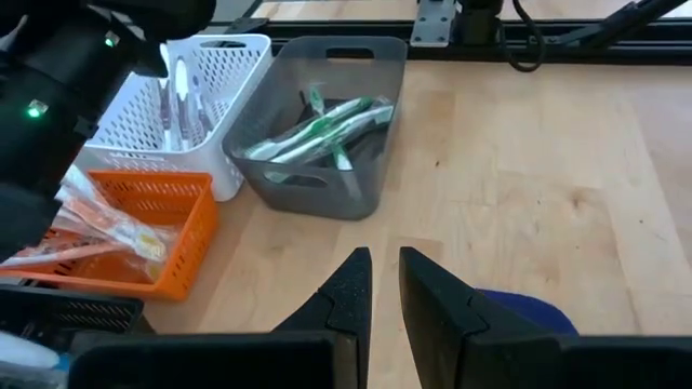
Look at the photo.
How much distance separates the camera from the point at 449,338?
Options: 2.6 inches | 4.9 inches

2.6 inches

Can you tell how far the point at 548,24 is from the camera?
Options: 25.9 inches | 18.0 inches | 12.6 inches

18.0 inches

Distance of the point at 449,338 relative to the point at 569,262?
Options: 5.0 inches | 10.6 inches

10.6 inches

